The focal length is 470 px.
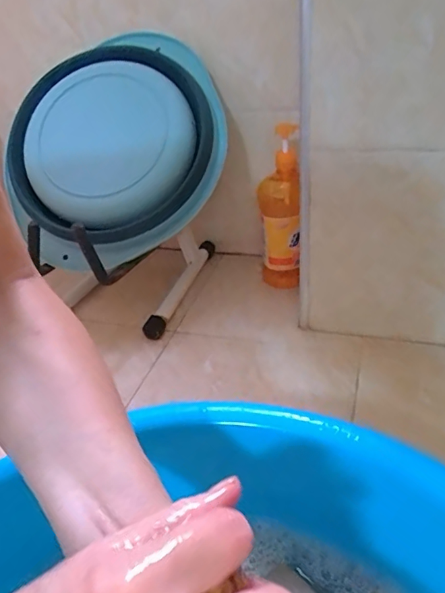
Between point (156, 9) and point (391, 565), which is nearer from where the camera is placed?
point (391, 565)

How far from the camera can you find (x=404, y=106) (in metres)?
0.59

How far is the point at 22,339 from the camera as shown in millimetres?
275

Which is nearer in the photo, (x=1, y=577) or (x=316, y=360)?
(x=1, y=577)

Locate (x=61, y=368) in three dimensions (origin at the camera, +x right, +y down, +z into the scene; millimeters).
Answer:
(-93, 41, 270)

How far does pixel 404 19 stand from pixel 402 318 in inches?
15.17

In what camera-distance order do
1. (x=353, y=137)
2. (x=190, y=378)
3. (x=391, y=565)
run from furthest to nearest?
(x=190, y=378) → (x=353, y=137) → (x=391, y=565)

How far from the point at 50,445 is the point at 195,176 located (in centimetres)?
54.7

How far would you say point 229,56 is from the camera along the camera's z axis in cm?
78.9

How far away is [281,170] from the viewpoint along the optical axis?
0.78 meters

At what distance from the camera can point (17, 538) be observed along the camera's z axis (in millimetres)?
335

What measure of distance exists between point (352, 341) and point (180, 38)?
1.890ft

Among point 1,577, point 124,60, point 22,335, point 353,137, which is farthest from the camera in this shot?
point 124,60

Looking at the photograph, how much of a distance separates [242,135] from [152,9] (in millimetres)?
249

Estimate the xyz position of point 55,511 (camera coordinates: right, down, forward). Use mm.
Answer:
(-87, 112, 244)

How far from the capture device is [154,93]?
75.1 cm

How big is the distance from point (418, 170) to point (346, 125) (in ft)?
0.32

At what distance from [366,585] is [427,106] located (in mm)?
509

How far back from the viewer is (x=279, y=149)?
0.77 m

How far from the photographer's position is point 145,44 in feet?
2.55

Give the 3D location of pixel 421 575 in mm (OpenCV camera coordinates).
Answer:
(142, 200, 336)

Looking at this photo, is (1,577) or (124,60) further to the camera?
(124,60)

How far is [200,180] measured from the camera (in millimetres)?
726
